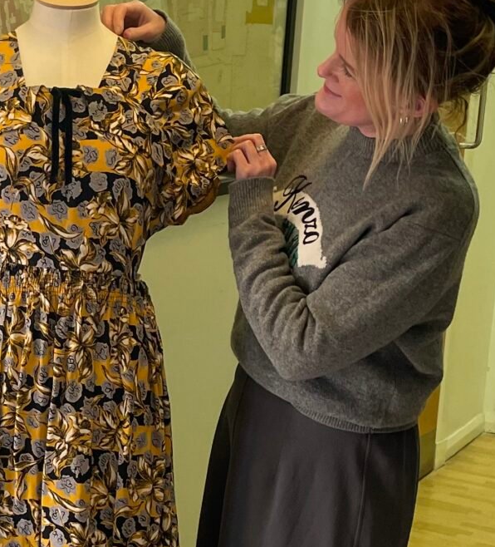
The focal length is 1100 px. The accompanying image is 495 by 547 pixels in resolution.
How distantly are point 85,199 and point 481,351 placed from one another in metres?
3.03

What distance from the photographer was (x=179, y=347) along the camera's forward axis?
2289mm

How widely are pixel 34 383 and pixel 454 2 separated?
70 cm

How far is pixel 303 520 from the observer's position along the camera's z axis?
151cm

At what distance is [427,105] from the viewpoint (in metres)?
1.38

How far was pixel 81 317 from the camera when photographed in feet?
4.45

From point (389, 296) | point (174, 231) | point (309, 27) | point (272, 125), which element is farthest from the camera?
point (309, 27)

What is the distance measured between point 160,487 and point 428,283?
1.46 ft

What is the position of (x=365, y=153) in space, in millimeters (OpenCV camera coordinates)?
(156, -159, 1467)

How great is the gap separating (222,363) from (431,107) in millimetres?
1219

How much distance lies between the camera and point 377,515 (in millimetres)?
1514

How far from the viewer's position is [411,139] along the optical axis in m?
1.40

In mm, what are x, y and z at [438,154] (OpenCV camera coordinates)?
(246, -153, 1430)

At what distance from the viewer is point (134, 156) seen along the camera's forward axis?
136 centimetres

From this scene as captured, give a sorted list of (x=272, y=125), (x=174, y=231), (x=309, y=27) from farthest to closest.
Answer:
(x=309, y=27) → (x=174, y=231) → (x=272, y=125)

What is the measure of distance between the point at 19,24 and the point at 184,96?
0.40 m

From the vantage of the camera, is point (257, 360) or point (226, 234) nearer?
point (257, 360)

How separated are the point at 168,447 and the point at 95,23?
573mm

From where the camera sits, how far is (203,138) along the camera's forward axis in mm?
1460

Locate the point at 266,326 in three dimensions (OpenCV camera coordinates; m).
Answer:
(0.02, 0.07, 1.39)

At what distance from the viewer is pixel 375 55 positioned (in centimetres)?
137
